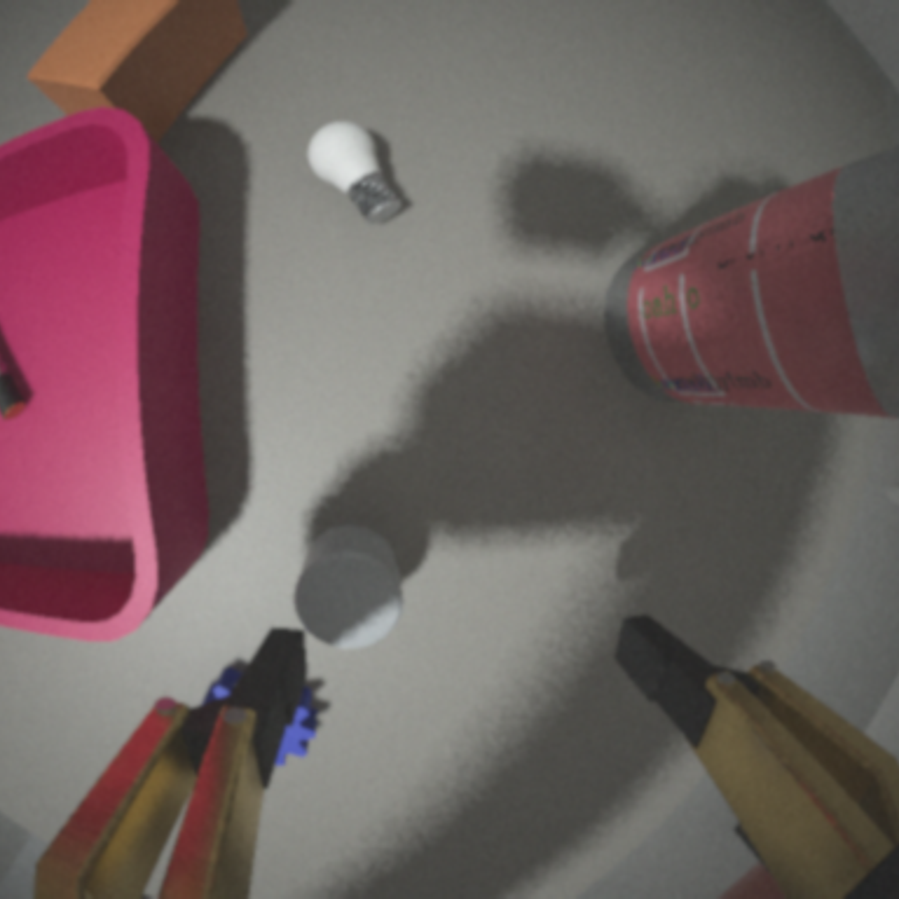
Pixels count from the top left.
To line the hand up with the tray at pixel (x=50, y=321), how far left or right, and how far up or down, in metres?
left by 0.141, up by 0.100

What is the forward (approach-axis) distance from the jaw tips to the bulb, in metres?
0.010

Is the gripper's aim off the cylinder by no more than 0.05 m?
Yep.

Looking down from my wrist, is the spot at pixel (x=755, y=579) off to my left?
Nope.

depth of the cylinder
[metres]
0.114

